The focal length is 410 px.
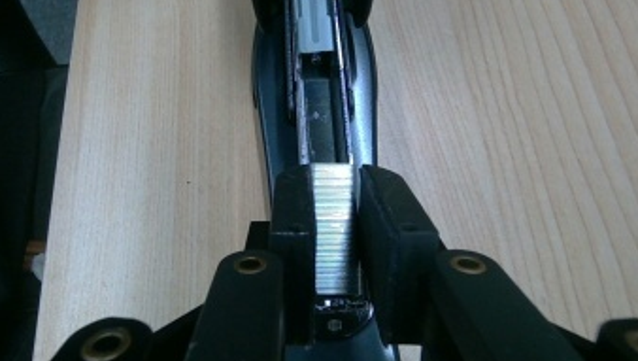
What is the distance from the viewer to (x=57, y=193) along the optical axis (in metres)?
0.167

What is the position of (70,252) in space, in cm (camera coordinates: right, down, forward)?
(-9.9, 2.9, 15.9)

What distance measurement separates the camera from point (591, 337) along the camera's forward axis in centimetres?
15.1

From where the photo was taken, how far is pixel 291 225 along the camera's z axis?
0.078m

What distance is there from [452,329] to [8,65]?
18.93 inches

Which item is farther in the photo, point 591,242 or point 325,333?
point 591,242

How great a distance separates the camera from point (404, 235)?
75 millimetres

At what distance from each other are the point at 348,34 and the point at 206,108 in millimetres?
69

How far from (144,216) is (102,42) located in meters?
0.092

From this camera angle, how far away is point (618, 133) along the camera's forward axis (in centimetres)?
17.7

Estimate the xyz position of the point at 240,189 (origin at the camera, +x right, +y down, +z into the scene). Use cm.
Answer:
(-3.2, 0.4, 16.8)

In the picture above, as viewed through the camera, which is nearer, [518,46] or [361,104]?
[361,104]

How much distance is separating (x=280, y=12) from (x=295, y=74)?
3.2 centimetres

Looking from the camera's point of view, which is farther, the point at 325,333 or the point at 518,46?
the point at 518,46

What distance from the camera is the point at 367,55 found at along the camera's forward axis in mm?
169

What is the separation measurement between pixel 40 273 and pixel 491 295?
0.255m

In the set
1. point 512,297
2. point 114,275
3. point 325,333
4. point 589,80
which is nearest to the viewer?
point 512,297

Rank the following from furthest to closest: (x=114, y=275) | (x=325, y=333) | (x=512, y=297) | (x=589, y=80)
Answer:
1. (x=589, y=80)
2. (x=114, y=275)
3. (x=325, y=333)
4. (x=512, y=297)

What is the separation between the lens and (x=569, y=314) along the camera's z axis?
0.153 m

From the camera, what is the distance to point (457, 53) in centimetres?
19.0

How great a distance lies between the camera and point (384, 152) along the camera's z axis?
17.4cm

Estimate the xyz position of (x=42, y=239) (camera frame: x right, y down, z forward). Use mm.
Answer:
(-168, 36, 240)

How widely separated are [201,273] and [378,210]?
96 millimetres
